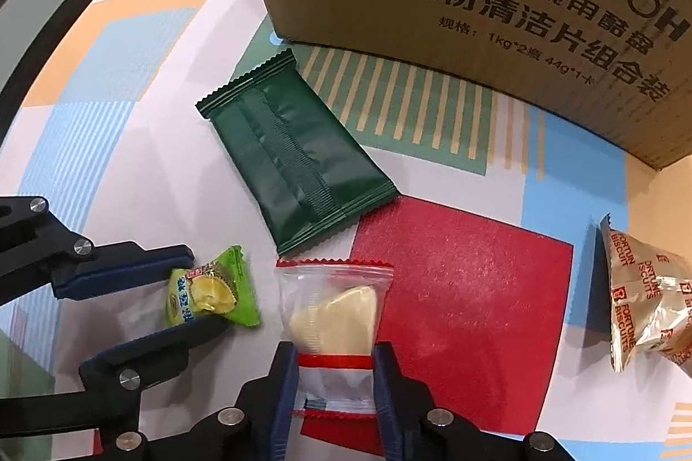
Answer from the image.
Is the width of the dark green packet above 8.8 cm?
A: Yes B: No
B

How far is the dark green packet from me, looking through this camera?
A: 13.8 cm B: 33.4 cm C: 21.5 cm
A

